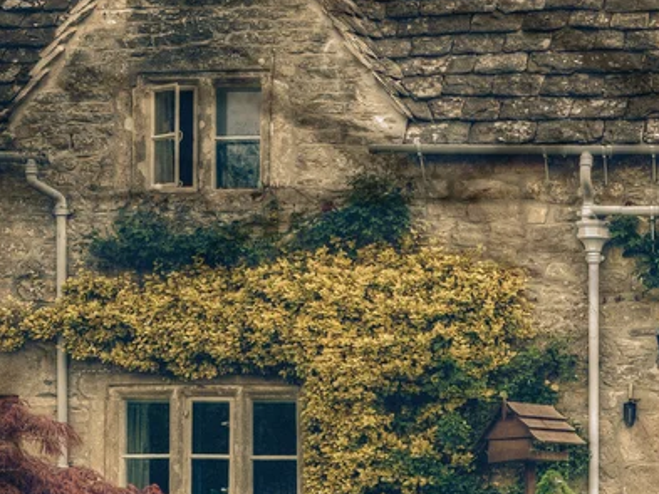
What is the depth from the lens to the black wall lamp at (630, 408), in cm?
1336.7
